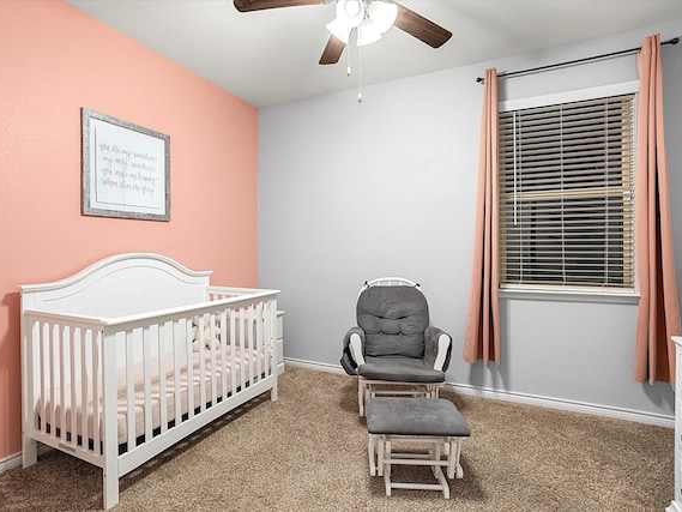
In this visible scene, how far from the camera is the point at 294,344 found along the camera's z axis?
3465 mm

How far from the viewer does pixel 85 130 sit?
6.81 ft

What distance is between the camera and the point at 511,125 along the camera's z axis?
2.73 metres

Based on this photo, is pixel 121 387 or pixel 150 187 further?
pixel 150 187

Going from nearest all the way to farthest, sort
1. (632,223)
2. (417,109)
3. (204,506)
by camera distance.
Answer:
(204,506)
(632,223)
(417,109)

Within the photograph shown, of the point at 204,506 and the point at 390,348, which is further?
the point at 390,348

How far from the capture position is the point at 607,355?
2477 mm

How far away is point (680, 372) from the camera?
1.54 meters

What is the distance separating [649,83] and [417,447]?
2.52m

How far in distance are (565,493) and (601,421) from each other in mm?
990

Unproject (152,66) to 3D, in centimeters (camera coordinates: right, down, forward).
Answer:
(-132, -133, 250)

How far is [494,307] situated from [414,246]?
76 centimetres

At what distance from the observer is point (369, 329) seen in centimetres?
270

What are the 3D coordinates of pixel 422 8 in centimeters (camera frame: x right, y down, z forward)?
(47, -142, 211)

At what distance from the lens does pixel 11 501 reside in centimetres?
152

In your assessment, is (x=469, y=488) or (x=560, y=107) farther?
(x=560, y=107)

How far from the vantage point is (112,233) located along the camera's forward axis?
89.1 inches

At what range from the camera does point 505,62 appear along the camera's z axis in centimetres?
270

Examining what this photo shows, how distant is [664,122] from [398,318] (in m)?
2.06

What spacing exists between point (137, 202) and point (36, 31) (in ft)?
3.31

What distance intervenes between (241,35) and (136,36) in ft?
2.25

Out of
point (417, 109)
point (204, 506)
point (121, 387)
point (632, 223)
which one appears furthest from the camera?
point (417, 109)

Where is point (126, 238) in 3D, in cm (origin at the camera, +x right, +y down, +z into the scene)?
(-142, -12, 235)
